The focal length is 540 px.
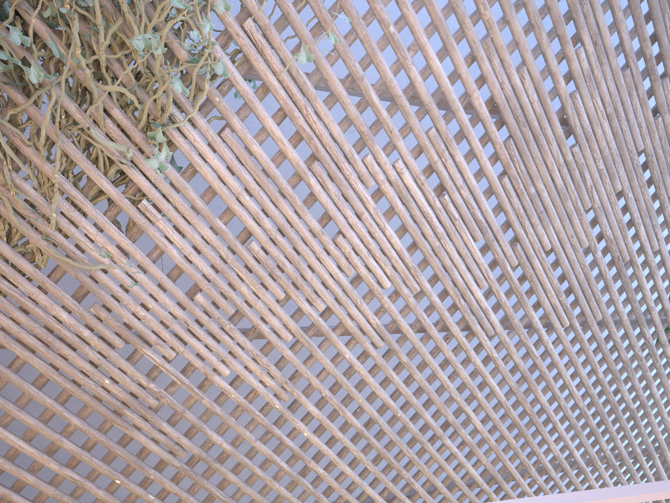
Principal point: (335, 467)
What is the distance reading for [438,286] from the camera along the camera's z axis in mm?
3410

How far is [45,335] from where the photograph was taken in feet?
5.14

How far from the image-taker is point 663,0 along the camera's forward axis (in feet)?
6.47

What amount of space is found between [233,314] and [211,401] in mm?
303

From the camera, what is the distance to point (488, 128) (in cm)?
189

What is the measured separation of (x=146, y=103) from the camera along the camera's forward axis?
1450 mm

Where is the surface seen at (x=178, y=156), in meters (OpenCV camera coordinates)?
(-0.78, -1.55, 2.69)

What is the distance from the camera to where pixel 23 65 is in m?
1.26

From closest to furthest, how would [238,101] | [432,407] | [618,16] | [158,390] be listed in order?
1. [158,390]
2. [618,16]
3. [238,101]
4. [432,407]

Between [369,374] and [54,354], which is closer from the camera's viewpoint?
[54,354]

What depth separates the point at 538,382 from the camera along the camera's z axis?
2.55 meters

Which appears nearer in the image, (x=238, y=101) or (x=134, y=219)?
(x=134, y=219)

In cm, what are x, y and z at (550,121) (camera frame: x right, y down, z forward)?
(79, -127, 198)

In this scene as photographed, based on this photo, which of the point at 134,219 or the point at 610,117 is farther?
the point at 610,117

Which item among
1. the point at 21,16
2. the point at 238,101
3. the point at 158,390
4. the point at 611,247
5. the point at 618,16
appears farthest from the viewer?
the point at 238,101

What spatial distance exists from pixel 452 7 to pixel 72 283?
2.09m

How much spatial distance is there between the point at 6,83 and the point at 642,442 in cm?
322

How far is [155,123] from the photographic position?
145cm

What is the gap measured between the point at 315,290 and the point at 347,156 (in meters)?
0.42

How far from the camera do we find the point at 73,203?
152cm

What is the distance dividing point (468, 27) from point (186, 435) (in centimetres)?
162

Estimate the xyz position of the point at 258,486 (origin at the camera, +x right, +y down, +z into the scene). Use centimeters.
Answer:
(-51, 12, 359)

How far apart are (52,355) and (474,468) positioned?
6.05 ft
